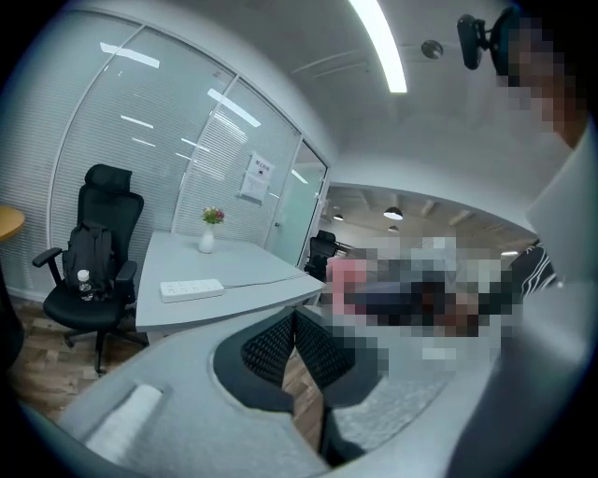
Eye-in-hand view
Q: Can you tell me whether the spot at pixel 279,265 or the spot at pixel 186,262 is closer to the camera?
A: The spot at pixel 186,262
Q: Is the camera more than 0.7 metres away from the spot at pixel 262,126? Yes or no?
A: Yes
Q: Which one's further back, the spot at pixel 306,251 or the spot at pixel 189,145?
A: The spot at pixel 306,251
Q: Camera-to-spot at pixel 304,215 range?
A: 2.4 metres
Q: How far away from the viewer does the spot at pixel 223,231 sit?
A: 1.4 metres
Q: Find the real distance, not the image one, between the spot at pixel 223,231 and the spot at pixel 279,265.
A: 0.7 metres
